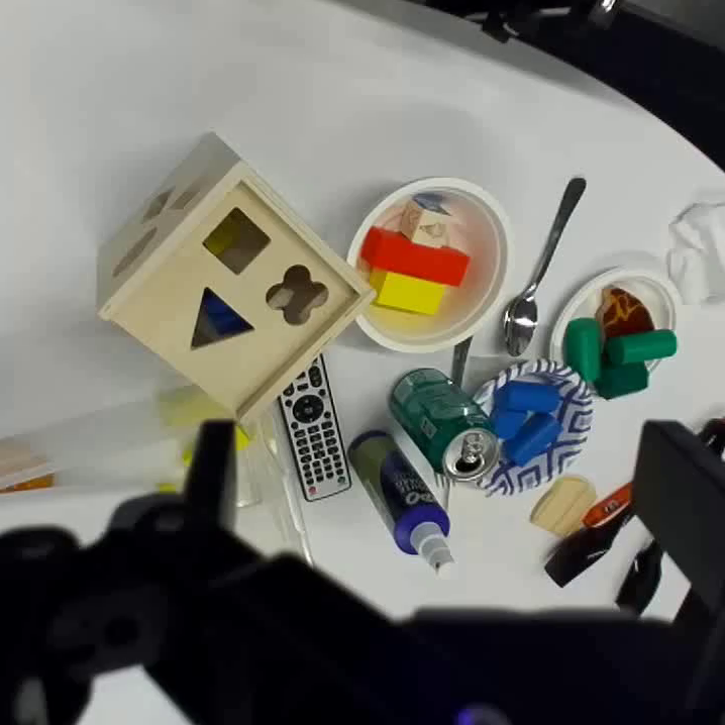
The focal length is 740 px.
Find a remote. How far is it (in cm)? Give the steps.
Position in the image: (309, 413)
Edges: (288, 435), (336, 423)
Size in pixels = √((336 - 288)² + (435 - 423)²) = 49 px
True size ≈ 4.8 cm
Depth = focal length × true size / size in pixels = 740 × 4.8 / 49 = 72.5 cm
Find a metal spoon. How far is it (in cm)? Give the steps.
Position in the image: (519, 312)
Edges: (508, 351), (569, 179)
Size in pixels = √((569 - 508)² + (351 - 179)²) = 182 px
True size ≈ 17.0 cm
Depth = focal length × true size / size in pixels = 740 × 17.0 / 182 = 69.1 cm
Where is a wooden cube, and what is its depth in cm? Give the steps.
Position in the image: (228, 289)
Edges: (156, 352), (294, 212)
Size in pixels = √((294 - 156)² + (352 - 212)²) = 197 px
True size ≈ 13.4 cm
Depth = focal length × true size / size in pixels = 740 × 13.4 / 197 = 50.3 cm
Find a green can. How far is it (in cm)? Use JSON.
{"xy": [443, 420], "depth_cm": 63.8}
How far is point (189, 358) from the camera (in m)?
0.52
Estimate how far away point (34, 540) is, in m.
0.11
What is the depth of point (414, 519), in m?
0.62
